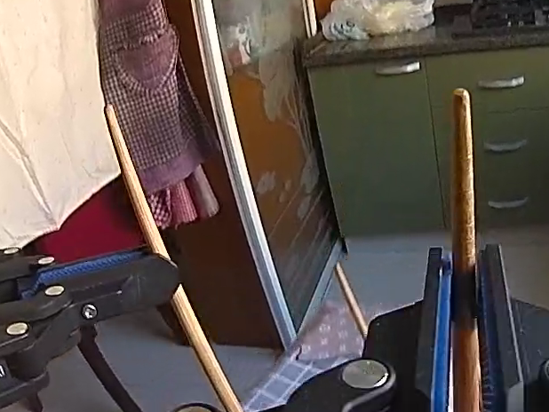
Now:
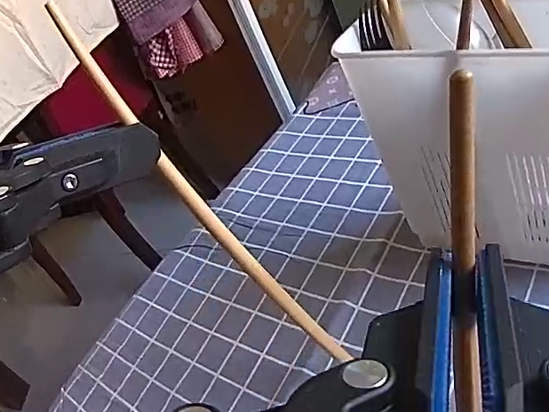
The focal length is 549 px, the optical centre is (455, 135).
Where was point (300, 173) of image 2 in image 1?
out of view
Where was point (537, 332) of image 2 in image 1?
on the gripper
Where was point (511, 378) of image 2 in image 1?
on the gripper
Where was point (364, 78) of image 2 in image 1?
out of view
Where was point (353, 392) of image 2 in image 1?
on the gripper
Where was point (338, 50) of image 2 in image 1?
hidden
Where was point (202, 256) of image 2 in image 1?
out of view
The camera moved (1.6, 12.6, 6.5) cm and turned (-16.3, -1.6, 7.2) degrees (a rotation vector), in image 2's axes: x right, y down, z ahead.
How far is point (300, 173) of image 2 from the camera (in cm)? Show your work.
Same point in image 1: out of view, so can't triangulate
Depth by eye ~ 47.4 cm
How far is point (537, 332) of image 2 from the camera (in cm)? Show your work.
Same point in image 1: it moves with the camera, so can't triangulate
Depth by eye ~ 9.4 cm
